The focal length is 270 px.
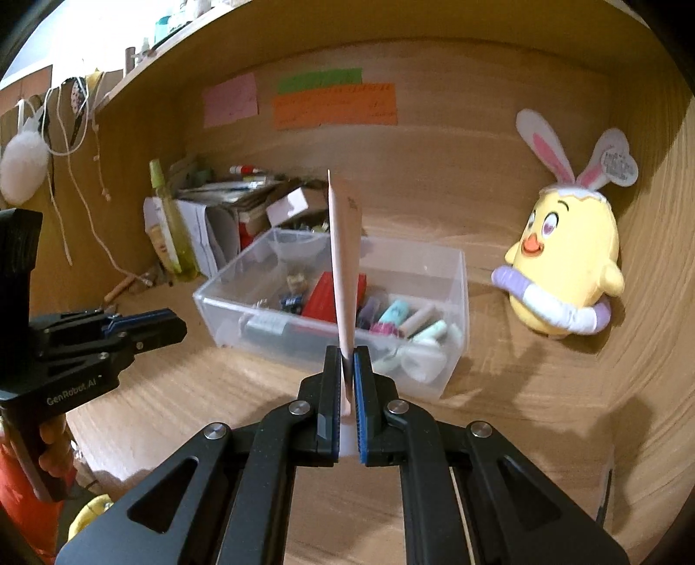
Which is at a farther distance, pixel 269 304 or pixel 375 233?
pixel 375 233

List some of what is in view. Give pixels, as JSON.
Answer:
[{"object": "bin", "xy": [456, 313]}, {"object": "pale pink tube", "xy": [345, 260]}]

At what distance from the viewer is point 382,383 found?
3.75 inches

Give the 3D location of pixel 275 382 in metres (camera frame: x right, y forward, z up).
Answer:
(-0.068, 0.255, -0.094)

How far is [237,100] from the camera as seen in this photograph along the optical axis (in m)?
0.381

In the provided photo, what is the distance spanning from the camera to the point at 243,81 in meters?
0.353

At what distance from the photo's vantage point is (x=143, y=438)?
0.612ft

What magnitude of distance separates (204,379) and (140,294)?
28.9 centimetres

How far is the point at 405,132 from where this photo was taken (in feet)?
1.076

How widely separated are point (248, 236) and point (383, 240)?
22.1cm

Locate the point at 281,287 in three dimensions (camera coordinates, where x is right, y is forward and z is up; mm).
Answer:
(-89, 386, 2)

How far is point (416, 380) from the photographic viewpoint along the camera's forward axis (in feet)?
0.709

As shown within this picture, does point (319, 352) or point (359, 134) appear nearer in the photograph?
point (319, 352)

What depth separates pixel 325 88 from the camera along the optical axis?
326 millimetres

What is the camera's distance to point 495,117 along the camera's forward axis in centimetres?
26.2

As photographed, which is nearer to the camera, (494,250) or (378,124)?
(378,124)

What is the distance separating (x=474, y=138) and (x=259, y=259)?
340 millimetres

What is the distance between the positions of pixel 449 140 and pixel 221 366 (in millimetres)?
410
